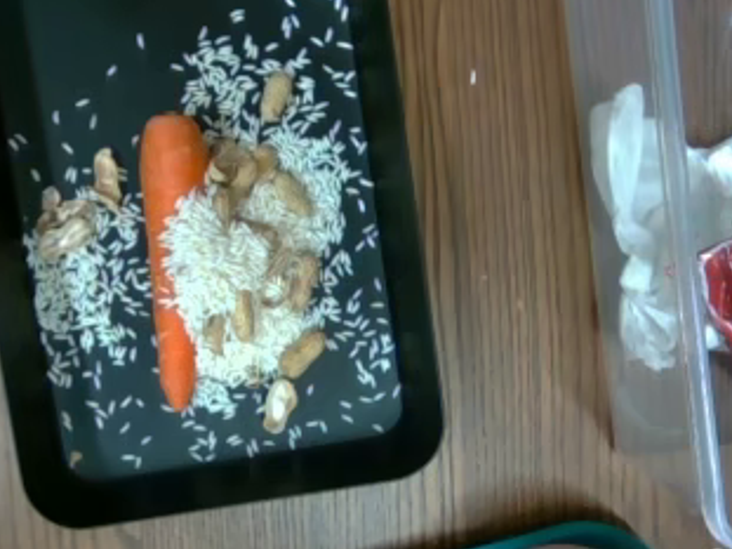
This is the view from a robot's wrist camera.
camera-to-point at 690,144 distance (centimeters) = 39.8
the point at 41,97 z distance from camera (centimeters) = 34.1
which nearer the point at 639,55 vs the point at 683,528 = point at 639,55
